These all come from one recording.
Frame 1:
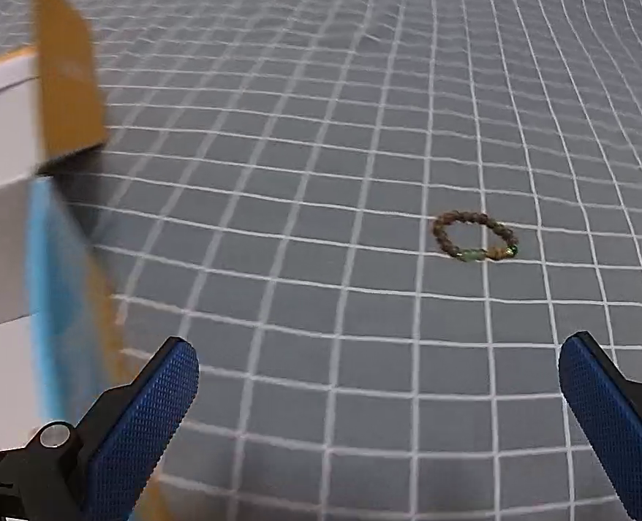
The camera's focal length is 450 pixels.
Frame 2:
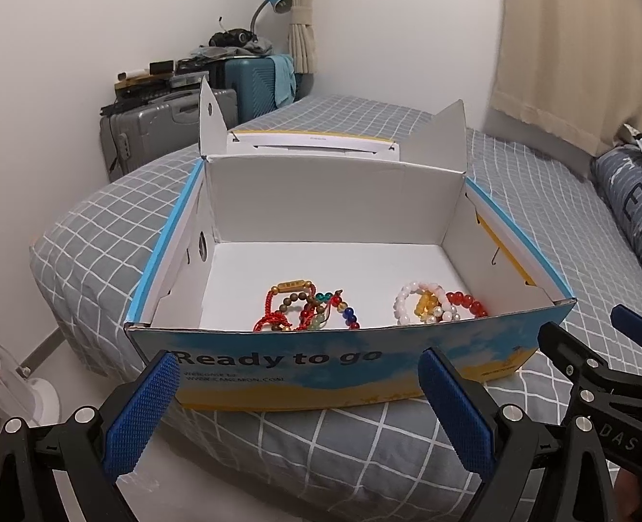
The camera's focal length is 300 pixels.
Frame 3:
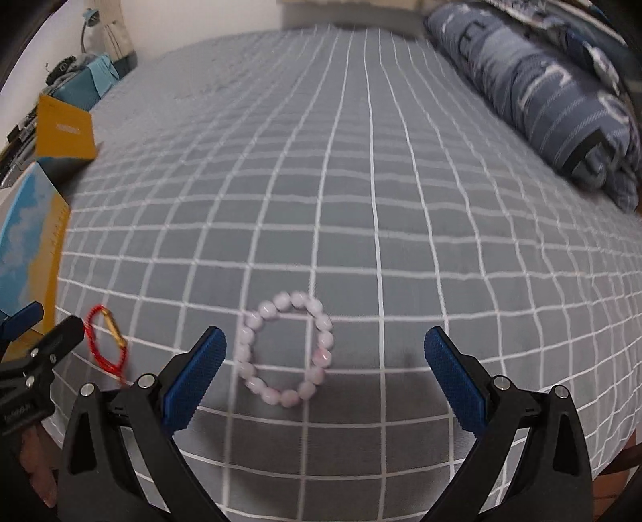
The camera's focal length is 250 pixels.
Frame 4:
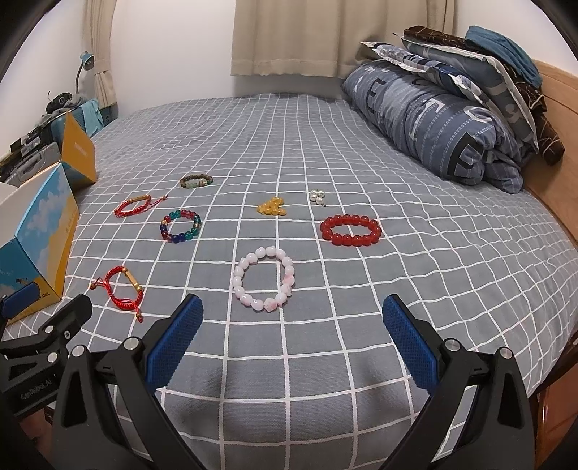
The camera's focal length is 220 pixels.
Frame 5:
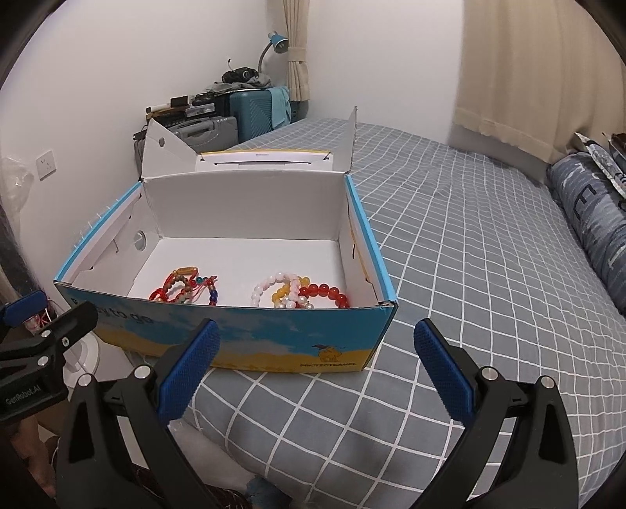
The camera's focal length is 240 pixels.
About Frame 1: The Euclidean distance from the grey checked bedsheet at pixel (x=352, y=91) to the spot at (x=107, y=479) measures 44.9 cm.
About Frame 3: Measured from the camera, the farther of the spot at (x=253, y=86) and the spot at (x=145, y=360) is the spot at (x=253, y=86).
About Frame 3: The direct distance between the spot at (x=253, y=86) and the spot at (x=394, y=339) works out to 54.6 cm.
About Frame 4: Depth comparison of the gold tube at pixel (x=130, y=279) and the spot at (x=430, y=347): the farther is the gold tube at pixel (x=130, y=279).
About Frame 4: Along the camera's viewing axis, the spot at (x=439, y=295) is 20.6 cm out.
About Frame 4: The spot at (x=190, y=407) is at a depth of 11.5 cm.
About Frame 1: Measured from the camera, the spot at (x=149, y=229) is 33.3 cm away.
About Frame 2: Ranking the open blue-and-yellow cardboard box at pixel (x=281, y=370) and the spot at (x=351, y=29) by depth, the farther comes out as the spot at (x=351, y=29).
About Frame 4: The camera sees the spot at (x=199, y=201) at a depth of 32.7 cm.
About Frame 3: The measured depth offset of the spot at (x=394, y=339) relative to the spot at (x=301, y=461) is 4.6 cm.
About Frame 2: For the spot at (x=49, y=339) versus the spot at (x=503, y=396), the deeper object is the spot at (x=49, y=339).
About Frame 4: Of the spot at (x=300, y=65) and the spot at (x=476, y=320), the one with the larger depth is the spot at (x=300, y=65).
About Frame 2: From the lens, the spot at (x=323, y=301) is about 30.8 cm away.
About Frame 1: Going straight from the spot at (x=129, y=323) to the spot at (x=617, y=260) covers 38.2 cm.
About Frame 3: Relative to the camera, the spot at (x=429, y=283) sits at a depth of 18.2 cm.
